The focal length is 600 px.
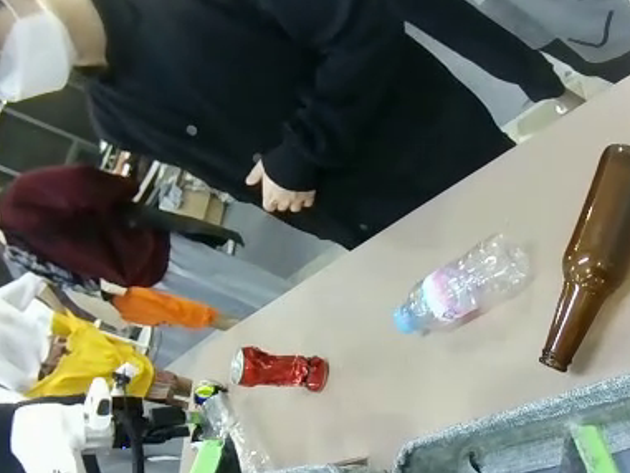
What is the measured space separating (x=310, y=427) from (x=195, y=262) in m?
1.544

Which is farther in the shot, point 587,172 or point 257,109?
point 257,109

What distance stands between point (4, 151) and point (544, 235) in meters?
6.484

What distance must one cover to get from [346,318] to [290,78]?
33.5 centimetres

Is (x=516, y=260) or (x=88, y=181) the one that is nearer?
(x=516, y=260)

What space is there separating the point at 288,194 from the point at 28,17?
427 mm

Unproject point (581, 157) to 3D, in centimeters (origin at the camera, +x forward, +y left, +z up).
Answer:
(55.6, -26.3, 8.3)

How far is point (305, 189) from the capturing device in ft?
2.716

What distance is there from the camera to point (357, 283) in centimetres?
83.2

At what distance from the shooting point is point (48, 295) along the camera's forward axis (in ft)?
8.670

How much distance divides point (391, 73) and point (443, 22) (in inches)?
11.26

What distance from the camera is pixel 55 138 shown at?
624.3 cm

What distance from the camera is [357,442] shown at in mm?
698

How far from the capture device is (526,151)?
629 mm

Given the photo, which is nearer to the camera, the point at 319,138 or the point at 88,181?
the point at 319,138

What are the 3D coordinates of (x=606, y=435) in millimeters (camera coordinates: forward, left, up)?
(404, -221, -151)

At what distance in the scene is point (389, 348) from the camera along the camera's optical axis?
0.716 metres

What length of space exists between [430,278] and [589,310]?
0.607 feet

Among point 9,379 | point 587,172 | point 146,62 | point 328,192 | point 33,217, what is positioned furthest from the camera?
point 9,379

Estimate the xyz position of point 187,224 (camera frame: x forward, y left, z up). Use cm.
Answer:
(222.5, 47.8, 5.1)

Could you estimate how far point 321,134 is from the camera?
0.780 m

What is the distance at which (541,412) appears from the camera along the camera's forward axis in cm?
39.3

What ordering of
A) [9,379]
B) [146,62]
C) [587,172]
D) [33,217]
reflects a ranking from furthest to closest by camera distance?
[9,379] > [33,217] > [146,62] > [587,172]
